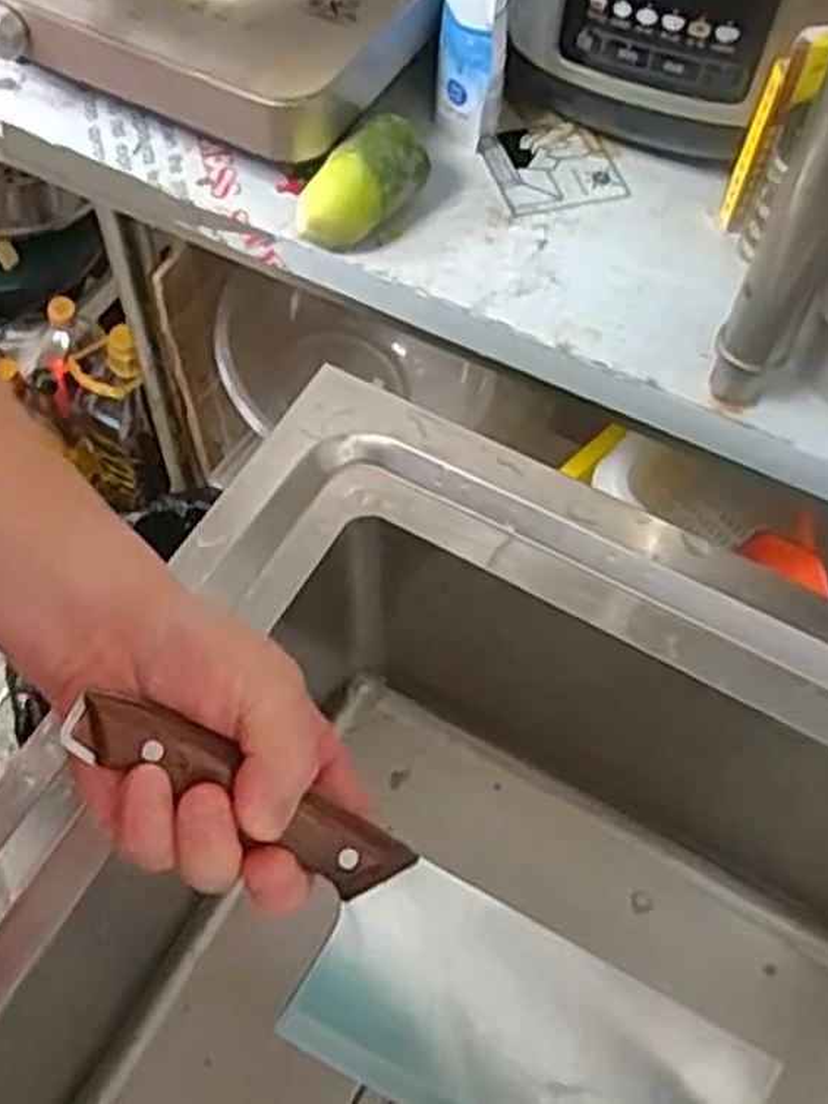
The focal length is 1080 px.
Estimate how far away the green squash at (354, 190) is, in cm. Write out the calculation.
Endpoints: (413, 127), (303, 240)
Physical size ~ 10.5 cm
Apparent size = sqrt((413 - 303)**2 + (240 - 127)**2) = 158 px
Distance from the camera = focal length * physical size / apparent size = 1080 * 10.5 / 158 = 71.8 cm
